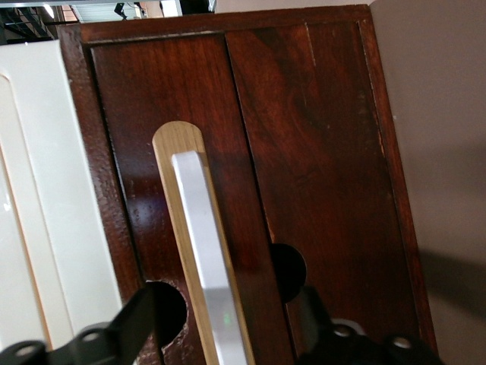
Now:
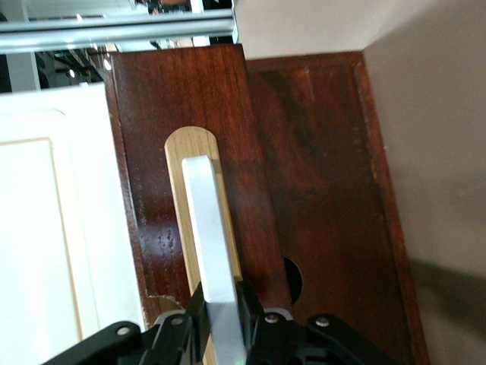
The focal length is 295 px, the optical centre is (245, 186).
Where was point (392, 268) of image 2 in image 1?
[400, 250]
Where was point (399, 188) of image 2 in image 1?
[409, 163]
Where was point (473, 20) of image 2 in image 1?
out of view
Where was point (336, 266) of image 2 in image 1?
[341, 251]
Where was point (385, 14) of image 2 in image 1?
out of view
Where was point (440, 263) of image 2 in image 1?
[456, 243]
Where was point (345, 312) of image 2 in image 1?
[352, 300]
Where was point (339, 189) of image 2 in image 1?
[344, 166]
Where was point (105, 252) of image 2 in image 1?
[75, 250]
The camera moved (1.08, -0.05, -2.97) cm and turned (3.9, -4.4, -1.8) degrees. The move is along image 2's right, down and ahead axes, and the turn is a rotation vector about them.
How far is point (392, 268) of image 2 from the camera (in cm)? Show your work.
Same point in image 1: (400, 250)
Lens distortion: small
Without the rotation = (400, 250) rotated by (-3.9, 4.4, 1.8) degrees = (431, 280)
Disparity in x = 431 - 392 = 39 px
Pixels from centre = 431 - 245 = 186 px
Depth = (focal length · move right - pixels from centre · move ahead) / disparity = (295 · 1.08 - 186 · (-2.97)) / 39 = (318.6 - (-552.42)) / 39 = 871.02 / 39 = 22.3 cm
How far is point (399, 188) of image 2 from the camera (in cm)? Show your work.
Same point in image 1: (409, 163)
Lens distortion: small
Without the rotation = (409, 163) rotated by (-3.9, 4.4, 1.8) degrees = (440, 188)
Disparity in x = 440 - 399 = 41 px
Pixels from centre = 440 - 245 = 195 px
Depth = (focal length · move right - pixels from centre · move ahead) / disparity = (295 · 1.08 - 195 · (-2.97)) / 41 = (318.6 - (-579.15)) / 41 = 897.75 / 41 = 21.9 cm
